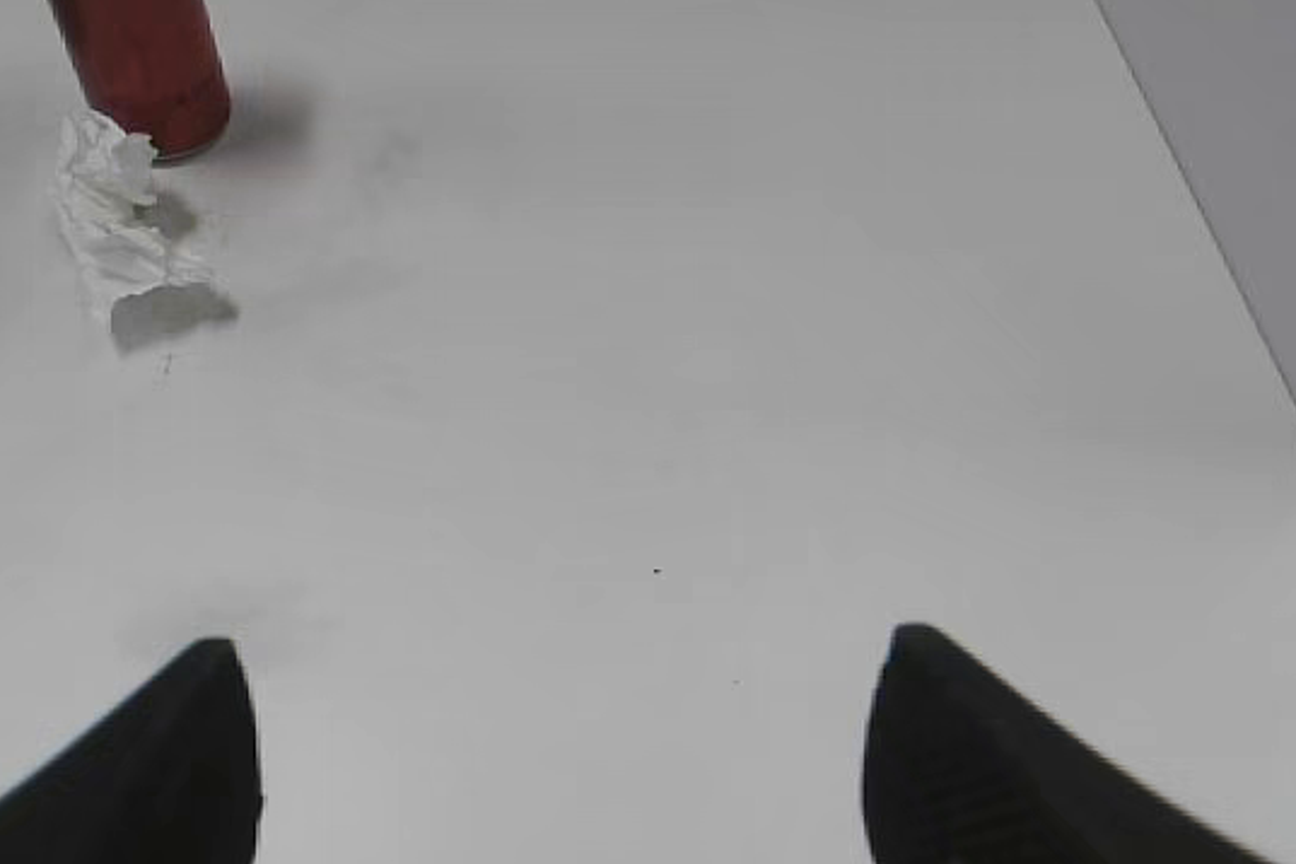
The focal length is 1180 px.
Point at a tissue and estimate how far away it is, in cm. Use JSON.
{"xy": [102, 189], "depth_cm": 44.9}
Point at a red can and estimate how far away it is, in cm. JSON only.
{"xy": [129, 6], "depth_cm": 44.7}
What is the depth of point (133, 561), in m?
0.387
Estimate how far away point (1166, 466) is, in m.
0.414
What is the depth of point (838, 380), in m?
0.435
